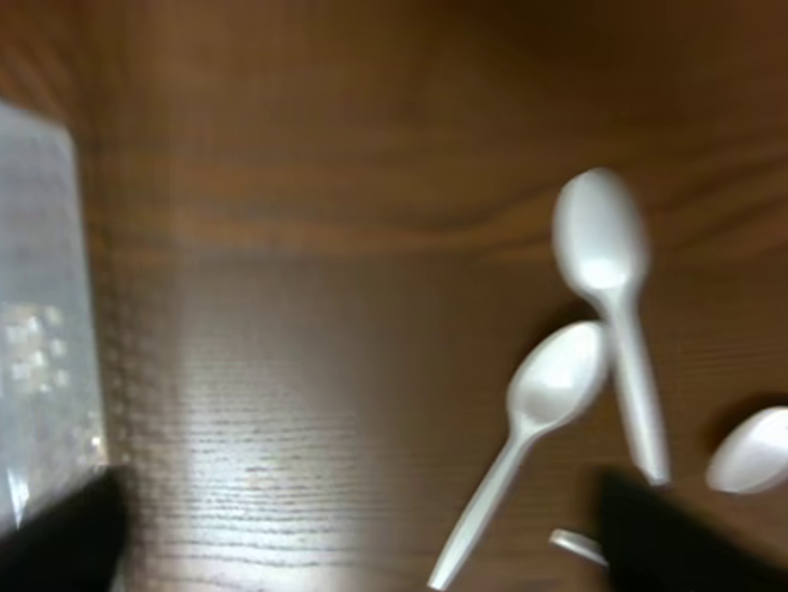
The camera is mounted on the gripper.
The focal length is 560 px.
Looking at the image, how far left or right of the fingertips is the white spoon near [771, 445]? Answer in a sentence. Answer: The lateral shift required before the jaws line up with the white spoon near [771, 445] is 8.7 inches to the right.
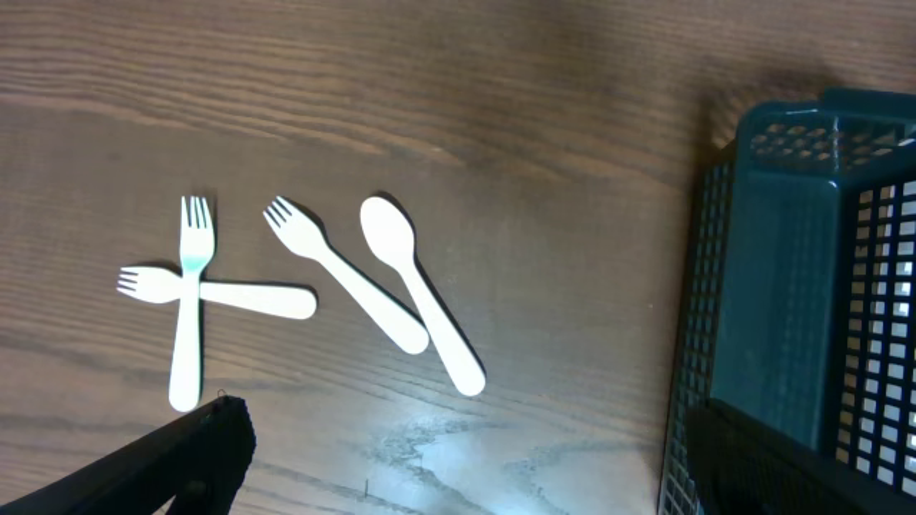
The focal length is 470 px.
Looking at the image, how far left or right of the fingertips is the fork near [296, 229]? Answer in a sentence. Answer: The lateral shift required before the jaws line up with the fork near [296, 229] is 4.9 inches to the left.
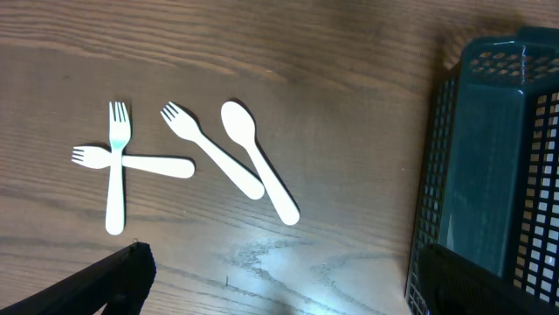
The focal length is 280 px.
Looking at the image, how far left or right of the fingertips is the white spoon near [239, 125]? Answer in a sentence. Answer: The lateral shift required before the jaws line up with the white spoon near [239, 125] is 1.9 inches to the left.
